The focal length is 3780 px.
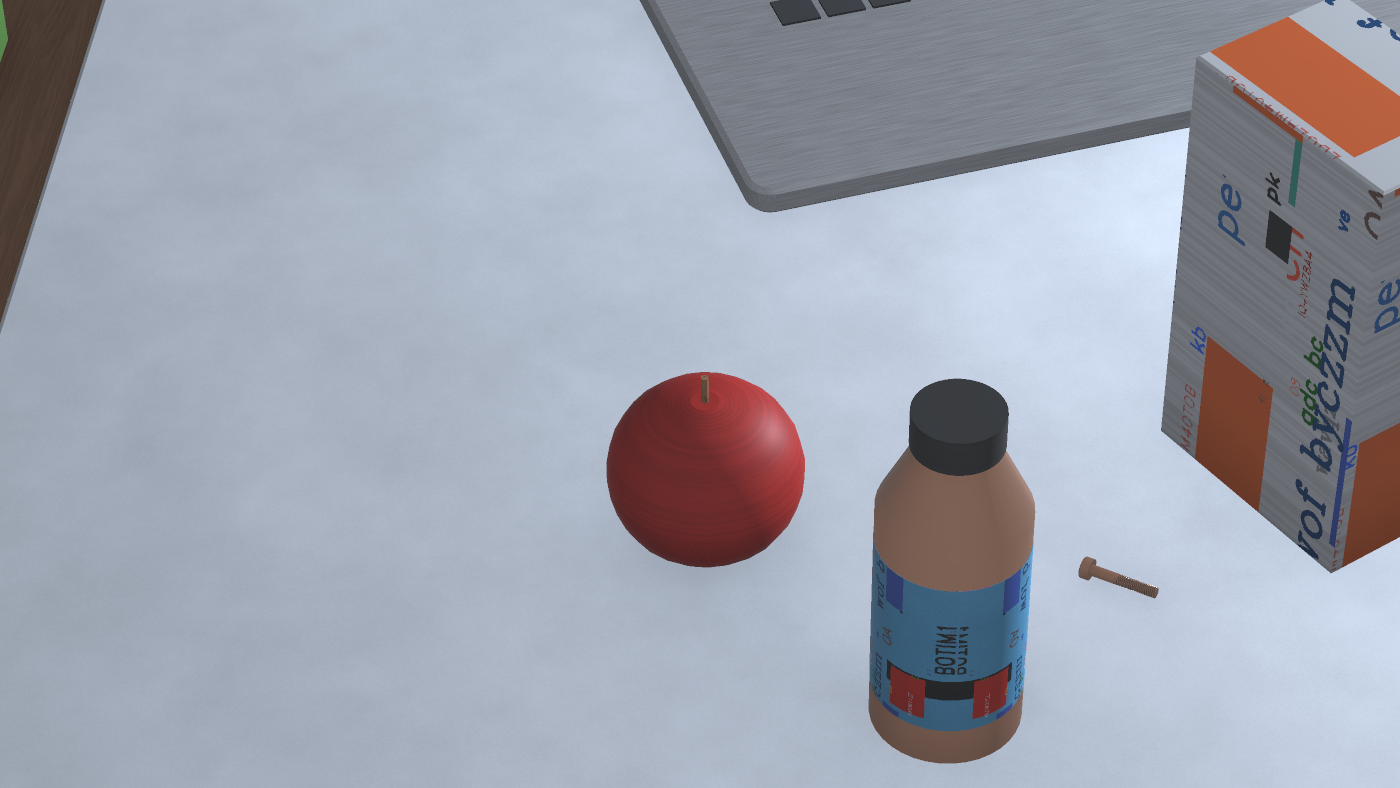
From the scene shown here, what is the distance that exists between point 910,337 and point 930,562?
228 mm

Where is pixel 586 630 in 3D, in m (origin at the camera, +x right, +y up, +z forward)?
(-0.038, -0.079, 1.259)

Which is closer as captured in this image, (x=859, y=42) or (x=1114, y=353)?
(x=1114, y=353)

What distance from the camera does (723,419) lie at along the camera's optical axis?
1.247 m

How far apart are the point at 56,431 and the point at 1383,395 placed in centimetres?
46.2

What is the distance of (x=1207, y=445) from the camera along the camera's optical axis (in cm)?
130.9

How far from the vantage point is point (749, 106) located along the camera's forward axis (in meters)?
1.458

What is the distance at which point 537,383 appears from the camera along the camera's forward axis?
1354mm

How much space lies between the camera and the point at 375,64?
1.501 meters

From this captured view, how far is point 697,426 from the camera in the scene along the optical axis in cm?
124.5

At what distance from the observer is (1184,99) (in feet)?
4.785

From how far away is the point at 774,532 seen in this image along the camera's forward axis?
126.0cm

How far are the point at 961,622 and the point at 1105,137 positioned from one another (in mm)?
338

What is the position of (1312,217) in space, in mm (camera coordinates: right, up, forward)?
(195, 56, 1205)

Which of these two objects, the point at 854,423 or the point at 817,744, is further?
the point at 854,423

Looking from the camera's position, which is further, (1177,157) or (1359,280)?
(1177,157)

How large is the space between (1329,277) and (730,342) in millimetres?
250

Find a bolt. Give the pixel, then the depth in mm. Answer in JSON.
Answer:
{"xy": [1114, 578], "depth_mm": 1268}
